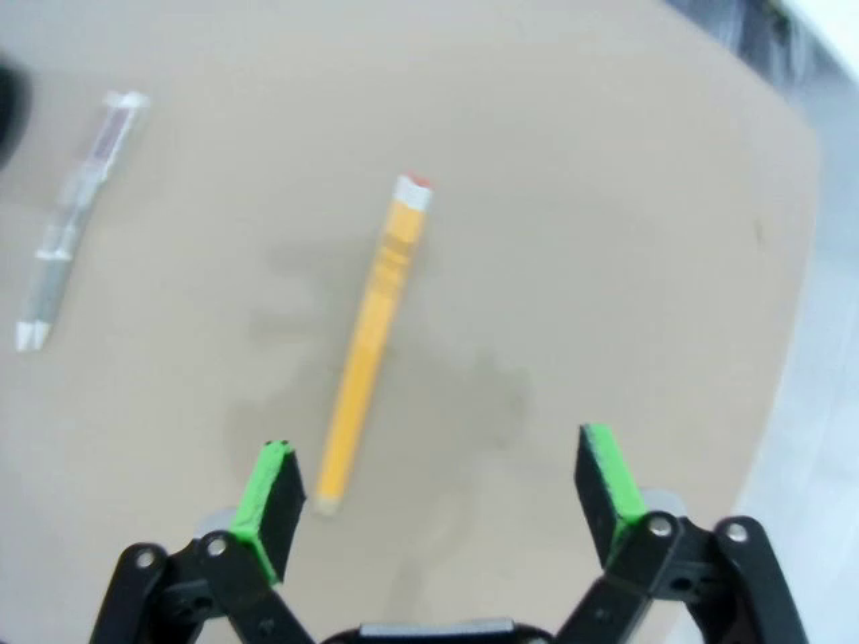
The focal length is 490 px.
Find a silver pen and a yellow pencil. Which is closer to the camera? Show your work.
Silver pen: pixel (75, 220), depth ≈ 19.7 cm
Yellow pencil: pixel (372, 334), depth ≈ 24.3 cm
Depths: 19.7 < 24.3
Answer: silver pen
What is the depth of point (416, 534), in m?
0.258
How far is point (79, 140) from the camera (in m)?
0.197
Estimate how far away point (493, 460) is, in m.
0.265
